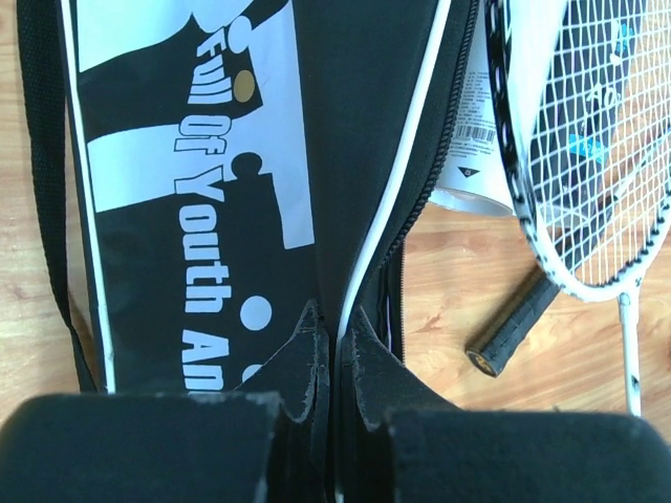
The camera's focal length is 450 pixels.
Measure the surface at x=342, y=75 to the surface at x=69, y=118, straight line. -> ~6 in
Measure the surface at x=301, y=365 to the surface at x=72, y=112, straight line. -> ~7 in
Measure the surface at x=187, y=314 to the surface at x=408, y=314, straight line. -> ~7 in
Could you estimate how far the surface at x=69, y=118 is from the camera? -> ~8 in
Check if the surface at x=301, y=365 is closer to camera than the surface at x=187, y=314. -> yes
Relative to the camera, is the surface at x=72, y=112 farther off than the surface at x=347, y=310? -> yes
